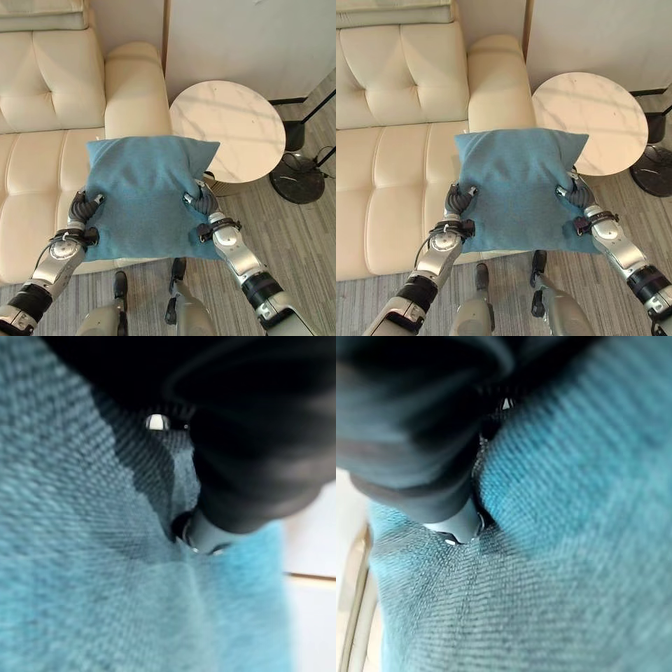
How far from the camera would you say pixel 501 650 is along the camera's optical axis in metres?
0.096

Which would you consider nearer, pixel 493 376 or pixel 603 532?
pixel 493 376

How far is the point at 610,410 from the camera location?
0.073 meters

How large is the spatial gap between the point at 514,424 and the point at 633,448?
4.6 centimetres

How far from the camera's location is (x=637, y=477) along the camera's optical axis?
0.072 meters

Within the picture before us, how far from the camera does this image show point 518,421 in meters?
0.096

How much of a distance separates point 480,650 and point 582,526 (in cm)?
7.4

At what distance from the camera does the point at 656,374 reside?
0.222 ft

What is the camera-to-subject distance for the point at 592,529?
85 millimetres

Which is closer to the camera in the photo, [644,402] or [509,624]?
[644,402]

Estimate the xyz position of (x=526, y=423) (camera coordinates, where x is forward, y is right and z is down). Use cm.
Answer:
(9.4, 0.9, -3.3)

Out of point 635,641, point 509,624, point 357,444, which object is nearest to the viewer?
point 357,444

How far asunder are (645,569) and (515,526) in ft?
0.174

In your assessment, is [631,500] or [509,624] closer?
[631,500]

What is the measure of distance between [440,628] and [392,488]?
0.244 feet

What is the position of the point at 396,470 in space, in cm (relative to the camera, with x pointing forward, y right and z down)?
(5.5, -2.8, -0.9)

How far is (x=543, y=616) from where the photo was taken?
9.1 centimetres

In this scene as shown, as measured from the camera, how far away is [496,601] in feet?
0.353

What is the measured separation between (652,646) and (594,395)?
76 millimetres

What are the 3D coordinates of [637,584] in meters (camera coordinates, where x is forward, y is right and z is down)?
(0.073, 0.041, 0.025)

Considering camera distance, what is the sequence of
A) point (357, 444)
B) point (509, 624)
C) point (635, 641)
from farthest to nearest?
point (509, 624) → point (635, 641) → point (357, 444)

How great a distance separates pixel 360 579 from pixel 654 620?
0.725 metres

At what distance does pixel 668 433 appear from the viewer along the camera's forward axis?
68mm
